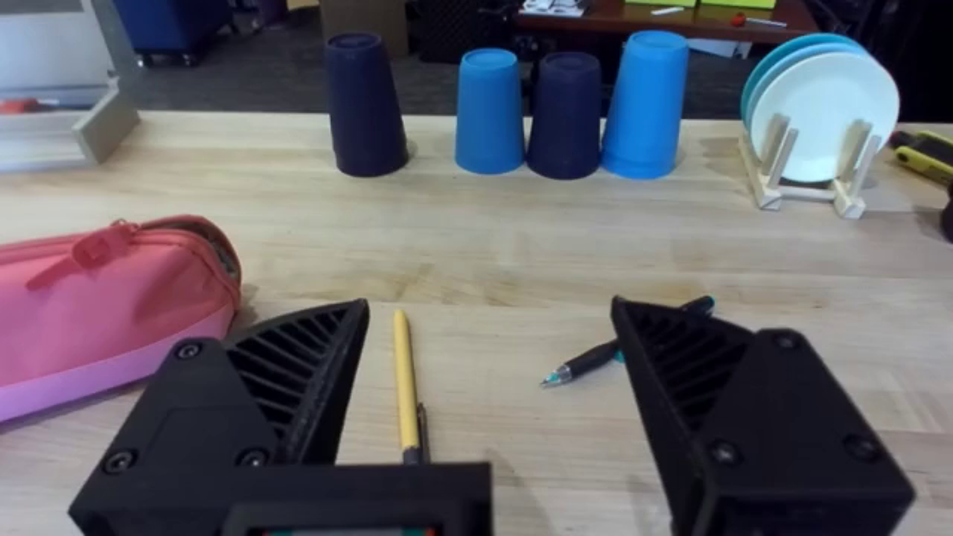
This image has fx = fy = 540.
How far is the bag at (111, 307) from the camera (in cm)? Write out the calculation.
Actual size ≈ 9.7 cm
Edge pixels: (95, 230), (128, 382)
Size in the image = √((128 - 95)² + (382 - 230)²) = 156 px
Depth = focal length · actual size / size in the image = 540 · 9.7 / 156 = 33.6 cm
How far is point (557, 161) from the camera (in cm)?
52.3
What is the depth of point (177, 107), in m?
2.753
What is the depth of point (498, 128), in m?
0.519
